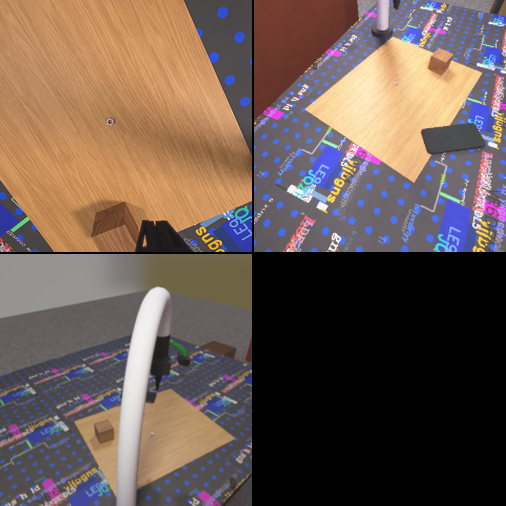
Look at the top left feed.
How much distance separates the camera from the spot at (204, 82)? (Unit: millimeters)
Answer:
297 mm
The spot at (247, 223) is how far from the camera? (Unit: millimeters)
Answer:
359 mm
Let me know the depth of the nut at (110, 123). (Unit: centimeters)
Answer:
30.7 cm
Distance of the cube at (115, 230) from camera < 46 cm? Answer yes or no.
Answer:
Yes
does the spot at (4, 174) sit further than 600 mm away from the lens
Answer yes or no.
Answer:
No
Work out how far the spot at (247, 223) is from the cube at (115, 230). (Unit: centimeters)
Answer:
22.7 cm
